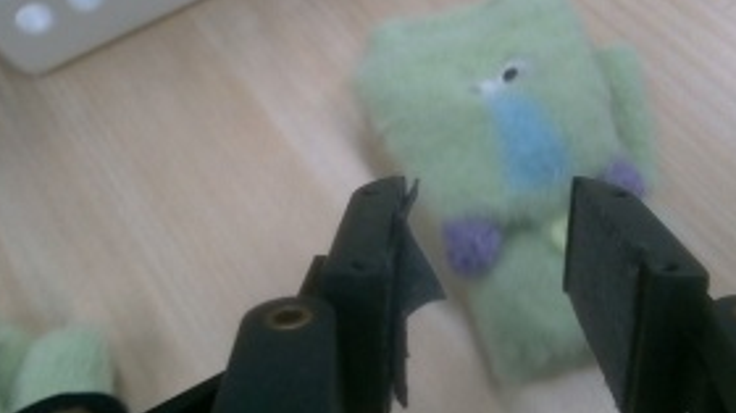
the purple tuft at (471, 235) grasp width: 1.3 cm.
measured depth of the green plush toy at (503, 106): 14.6 cm.
